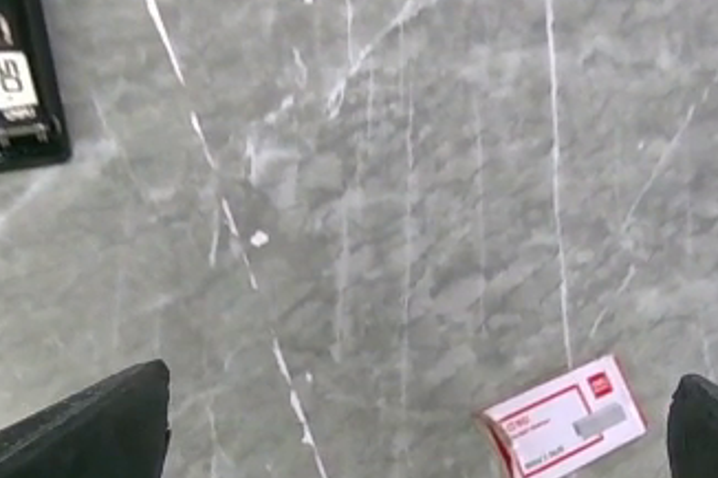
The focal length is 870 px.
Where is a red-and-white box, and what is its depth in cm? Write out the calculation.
Location: (578, 417)
Opposite edges: (546, 383), (584, 465)
Apparent size = sqrt((584 - 546)**2 + (465 - 383)**2) = 90 px
Physical size ~ 3.8 cm
Depth = focal length * physical size / apparent size = 870 * 3.8 / 90 = 36.7 cm
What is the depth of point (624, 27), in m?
0.462
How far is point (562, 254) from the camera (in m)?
0.407
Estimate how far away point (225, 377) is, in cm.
33.7
